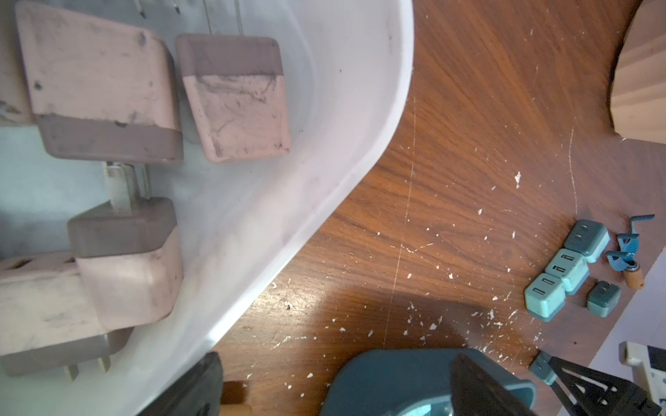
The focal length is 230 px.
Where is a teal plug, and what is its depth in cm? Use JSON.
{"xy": [567, 266], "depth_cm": 29.8}
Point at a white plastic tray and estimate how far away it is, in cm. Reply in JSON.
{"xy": [253, 208], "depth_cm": 13.3}
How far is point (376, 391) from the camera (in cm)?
17.8
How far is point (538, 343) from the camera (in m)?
0.386
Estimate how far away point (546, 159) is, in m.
0.244
